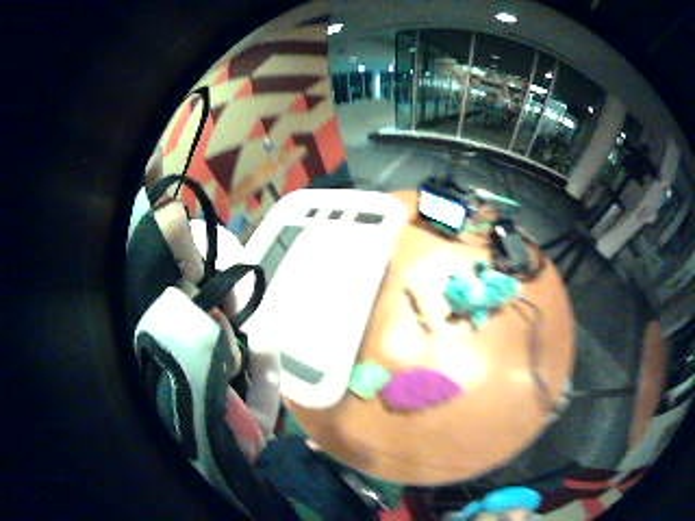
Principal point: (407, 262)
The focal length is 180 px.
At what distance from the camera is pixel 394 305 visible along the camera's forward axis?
1.144 feet

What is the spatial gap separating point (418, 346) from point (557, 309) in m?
0.345

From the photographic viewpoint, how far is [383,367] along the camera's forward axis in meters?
0.275

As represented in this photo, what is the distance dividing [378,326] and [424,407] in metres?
0.172

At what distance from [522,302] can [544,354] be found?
130mm

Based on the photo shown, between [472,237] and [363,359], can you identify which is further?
[472,237]

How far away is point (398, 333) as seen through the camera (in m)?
0.315

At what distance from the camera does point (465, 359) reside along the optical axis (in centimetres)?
28.0

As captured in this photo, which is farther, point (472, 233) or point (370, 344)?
point (472, 233)

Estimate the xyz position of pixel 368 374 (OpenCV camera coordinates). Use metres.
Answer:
(-0.067, 0.192, 0.261)

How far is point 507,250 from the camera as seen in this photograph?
374 mm

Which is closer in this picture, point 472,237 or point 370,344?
point 370,344

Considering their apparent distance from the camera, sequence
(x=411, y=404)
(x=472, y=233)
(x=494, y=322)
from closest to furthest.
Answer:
(x=411, y=404) < (x=494, y=322) < (x=472, y=233)

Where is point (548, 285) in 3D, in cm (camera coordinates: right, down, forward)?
(35.4, 5.7, 35.2)

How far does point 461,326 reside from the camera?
31.6 cm

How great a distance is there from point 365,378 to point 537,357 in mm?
340

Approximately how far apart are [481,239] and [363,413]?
1.497 feet

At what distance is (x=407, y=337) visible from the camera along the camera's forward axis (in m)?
0.310

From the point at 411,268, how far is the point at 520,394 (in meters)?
0.355

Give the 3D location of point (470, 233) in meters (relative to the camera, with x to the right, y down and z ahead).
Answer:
(0.162, -0.075, 0.437)

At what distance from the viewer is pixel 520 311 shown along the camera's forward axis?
32.3 centimetres

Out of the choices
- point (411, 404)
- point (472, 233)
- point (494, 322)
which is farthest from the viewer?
point (472, 233)

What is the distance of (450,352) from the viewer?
11.36 inches
